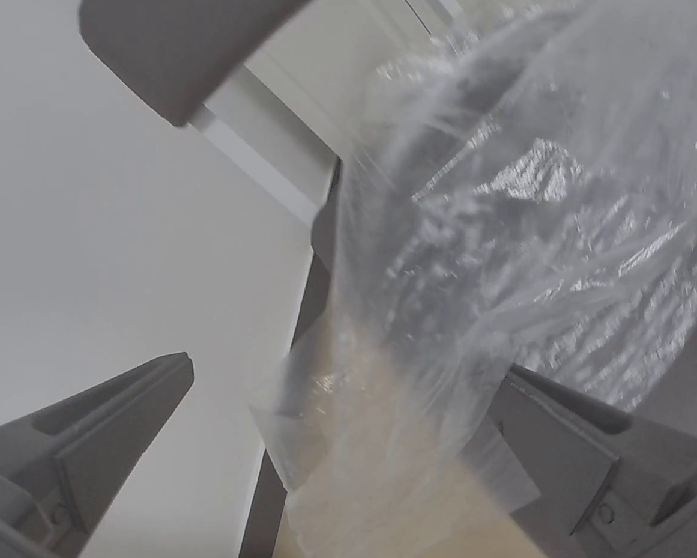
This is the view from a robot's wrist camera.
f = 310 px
- line length the surface at x=198, y=243 to the surface at x=271, y=271 (m): 0.22
- the surface at x=198, y=243 depth from viewpoint (m): 0.68
- more remote of the surface at x=222, y=355 and the surface at x=271, y=271: surface at x=271, y=271
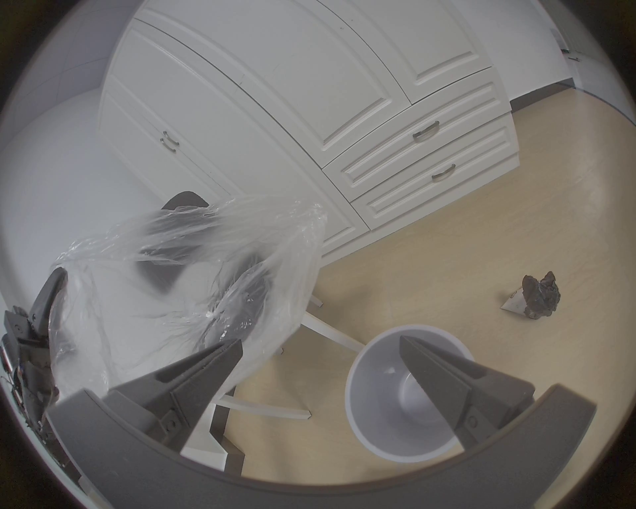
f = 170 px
- line length the surface at x=327, y=166 to the surface at x=417, y=169 (m): 0.35
- the surface at x=327, y=166 depth from viewpoint (m): 0.61
- more remote of the surface at x=171, y=161 and the surface at x=458, y=245: surface at x=171, y=161
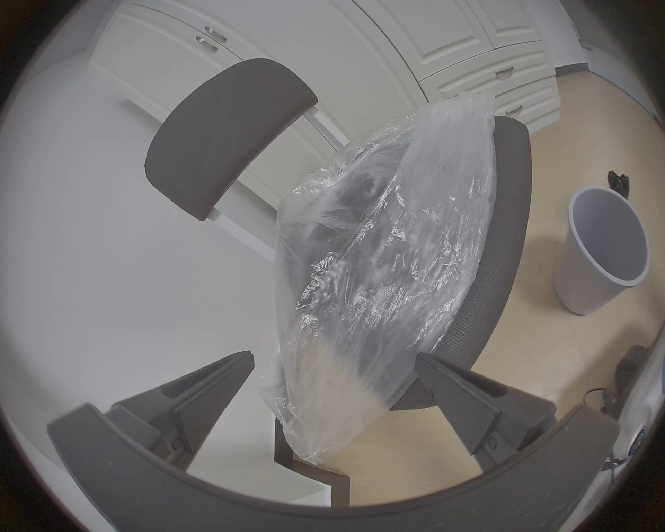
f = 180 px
- line length the surface at x=203, y=328 to the surface at x=488, y=259 (m): 0.76
- the surface at x=488, y=259 depth from viewpoint (m): 0.10
- more remote of the surface at x=203, y=328 and the surface at x=478, y=293: surface at x=203, y=328
